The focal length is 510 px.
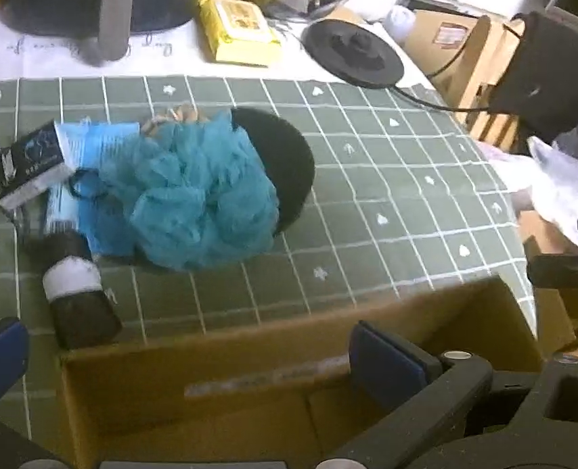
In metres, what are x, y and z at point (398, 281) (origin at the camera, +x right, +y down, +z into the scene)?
(0.109, 0.046, 0.489)

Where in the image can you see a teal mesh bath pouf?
(195, 203)

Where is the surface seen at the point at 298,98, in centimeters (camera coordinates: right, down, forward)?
(1.5, -16.5, 59.8)

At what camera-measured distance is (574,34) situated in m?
0.697

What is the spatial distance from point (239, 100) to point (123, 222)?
23.5 centimetres

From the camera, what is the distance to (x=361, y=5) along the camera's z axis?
104.9 cm

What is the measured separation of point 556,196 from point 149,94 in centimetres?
62.2

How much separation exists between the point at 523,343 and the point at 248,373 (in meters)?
0.169

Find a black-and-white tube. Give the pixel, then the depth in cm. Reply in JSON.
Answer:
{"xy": [77, 291], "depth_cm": 33.5}

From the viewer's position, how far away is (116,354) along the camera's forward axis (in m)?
0.195

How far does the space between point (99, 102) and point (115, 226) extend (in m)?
0.177

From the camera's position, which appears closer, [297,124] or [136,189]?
[136,189]

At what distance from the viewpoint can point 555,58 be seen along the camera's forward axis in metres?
0.703

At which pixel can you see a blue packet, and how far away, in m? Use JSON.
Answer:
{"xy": [86, 149], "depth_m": 0.408}

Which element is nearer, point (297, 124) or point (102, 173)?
point (102, 173)

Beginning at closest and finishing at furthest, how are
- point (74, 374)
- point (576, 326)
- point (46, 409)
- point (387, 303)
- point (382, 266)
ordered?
point (74, 374) → point (387, 303) → point (46, 409) → point (382, 266) → point (576, 326)

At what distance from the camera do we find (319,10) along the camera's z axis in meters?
0.673

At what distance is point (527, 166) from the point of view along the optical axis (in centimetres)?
71.4

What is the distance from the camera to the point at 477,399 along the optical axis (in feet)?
0.295

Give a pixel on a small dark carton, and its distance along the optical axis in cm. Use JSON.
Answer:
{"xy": [28, 165], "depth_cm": 36.8}

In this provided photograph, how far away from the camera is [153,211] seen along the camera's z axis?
34.0 centimetres

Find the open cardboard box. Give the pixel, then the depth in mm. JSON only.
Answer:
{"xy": [263, 366], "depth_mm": 258}
